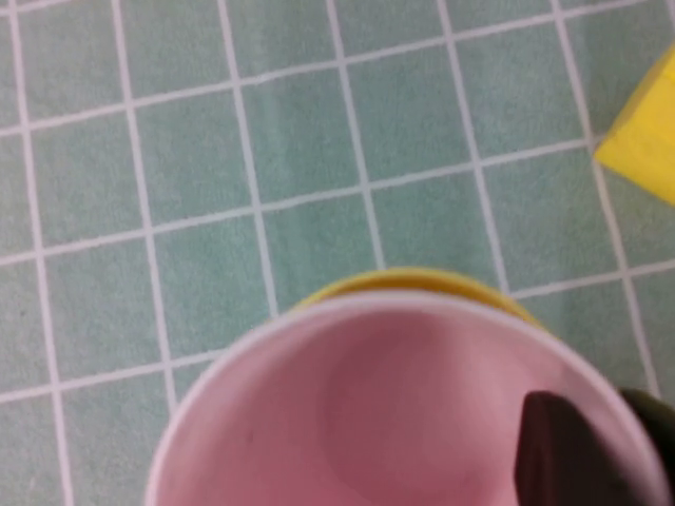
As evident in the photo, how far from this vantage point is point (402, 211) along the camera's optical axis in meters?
0.23

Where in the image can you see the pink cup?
(359, 423)

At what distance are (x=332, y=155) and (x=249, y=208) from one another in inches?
1.45

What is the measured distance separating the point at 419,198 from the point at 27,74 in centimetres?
15.7

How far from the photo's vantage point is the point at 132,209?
23.7cm

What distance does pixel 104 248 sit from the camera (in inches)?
9.26

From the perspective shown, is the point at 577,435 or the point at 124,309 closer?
the point at 577,435

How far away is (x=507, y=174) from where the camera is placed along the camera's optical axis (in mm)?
235

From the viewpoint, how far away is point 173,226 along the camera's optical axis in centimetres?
23.5

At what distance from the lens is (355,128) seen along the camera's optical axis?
23.9cm

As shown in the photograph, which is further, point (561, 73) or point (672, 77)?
point (561, 73)

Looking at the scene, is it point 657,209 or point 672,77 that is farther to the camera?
point 657,209

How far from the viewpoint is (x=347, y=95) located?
240 mm

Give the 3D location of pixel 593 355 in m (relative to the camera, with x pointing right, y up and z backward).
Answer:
(0.092, -0.033, -0.224)

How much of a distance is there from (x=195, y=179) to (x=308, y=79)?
57 mm

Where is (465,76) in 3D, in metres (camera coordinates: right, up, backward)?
(0.051, 0.070, -0.241)

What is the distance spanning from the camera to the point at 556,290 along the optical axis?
228 millimetres

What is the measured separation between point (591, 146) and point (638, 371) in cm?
8.2
